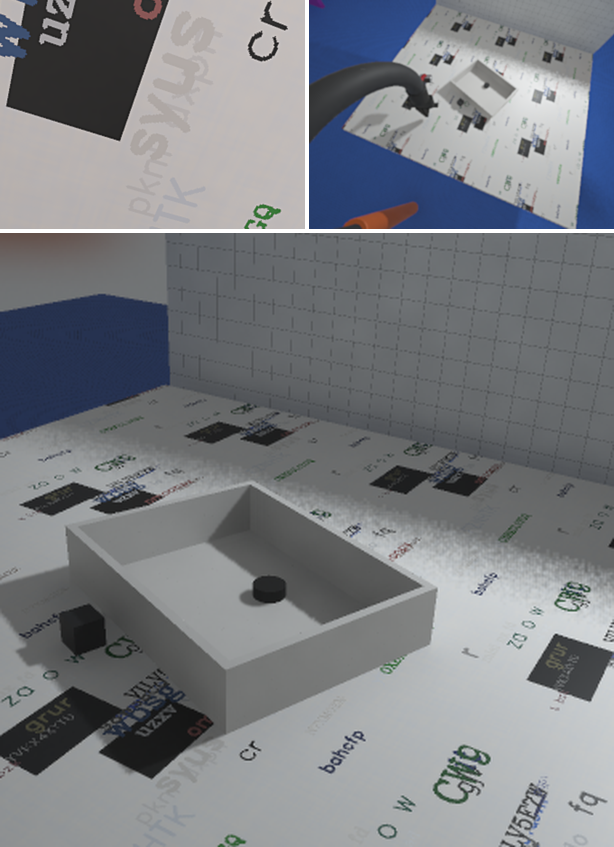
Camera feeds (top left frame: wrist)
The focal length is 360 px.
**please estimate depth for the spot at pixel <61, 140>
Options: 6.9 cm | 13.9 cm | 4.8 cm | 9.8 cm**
13.9 cm

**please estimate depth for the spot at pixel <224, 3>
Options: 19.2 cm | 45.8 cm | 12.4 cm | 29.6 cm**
12.4 cm

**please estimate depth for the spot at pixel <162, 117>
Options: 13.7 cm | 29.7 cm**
13.7 cm

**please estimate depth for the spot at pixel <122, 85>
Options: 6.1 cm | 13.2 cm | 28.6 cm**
13.2 cm

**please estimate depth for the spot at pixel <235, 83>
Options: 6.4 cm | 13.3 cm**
13.3 cm

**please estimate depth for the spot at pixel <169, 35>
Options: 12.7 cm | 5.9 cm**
12.7 cm

